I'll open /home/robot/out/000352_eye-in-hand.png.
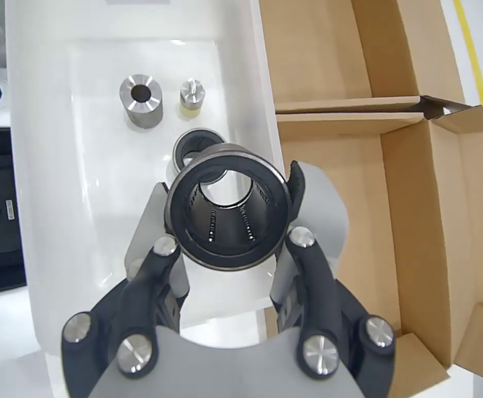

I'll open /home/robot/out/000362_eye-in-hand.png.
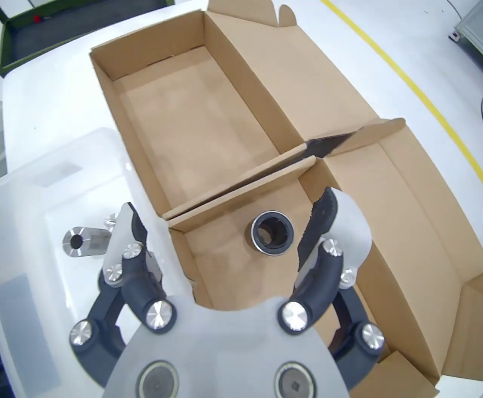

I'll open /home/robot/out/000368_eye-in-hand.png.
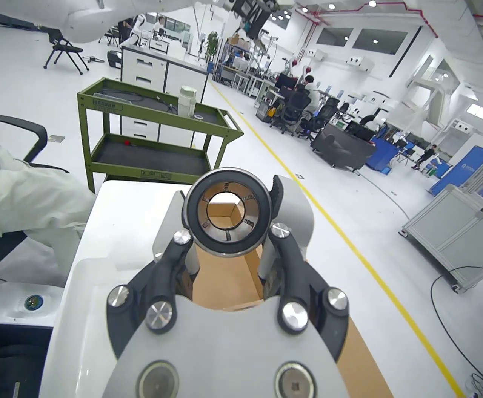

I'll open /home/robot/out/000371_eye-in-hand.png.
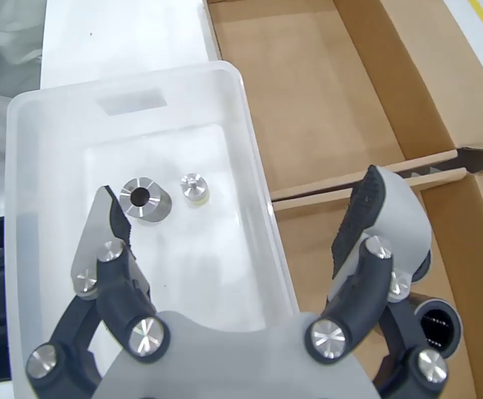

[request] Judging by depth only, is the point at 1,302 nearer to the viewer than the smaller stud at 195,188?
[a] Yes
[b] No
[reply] [b] No
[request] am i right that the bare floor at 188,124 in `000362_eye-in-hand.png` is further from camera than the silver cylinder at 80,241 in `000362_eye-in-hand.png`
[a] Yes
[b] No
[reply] [a] Yes
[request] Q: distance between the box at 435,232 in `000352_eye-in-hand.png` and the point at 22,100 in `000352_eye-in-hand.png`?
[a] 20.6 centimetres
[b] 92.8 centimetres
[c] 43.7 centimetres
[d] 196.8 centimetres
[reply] [c] 43.7 centimetres
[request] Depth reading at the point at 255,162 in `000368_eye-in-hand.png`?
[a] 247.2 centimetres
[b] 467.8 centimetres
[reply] [a] 247.2 centimetres
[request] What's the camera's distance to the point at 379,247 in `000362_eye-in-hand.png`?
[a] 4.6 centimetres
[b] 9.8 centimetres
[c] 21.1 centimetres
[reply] [c] 21.1 centimetres
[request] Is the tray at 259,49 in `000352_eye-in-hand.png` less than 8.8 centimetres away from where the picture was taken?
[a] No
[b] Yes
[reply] [a] No
